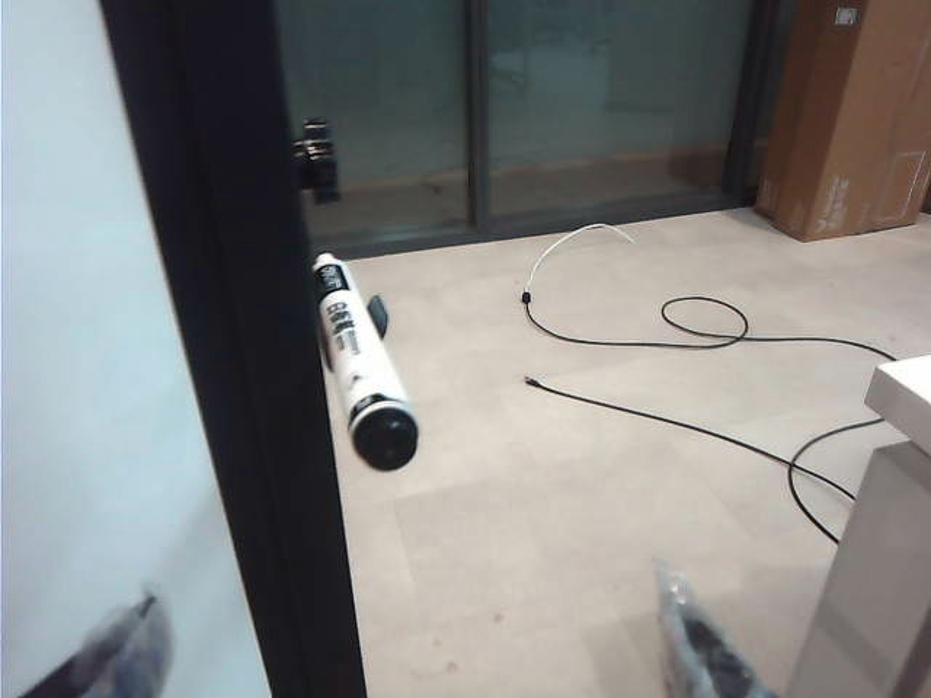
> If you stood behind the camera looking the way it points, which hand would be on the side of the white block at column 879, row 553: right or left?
Right.
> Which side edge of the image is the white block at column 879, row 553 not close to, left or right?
Left.
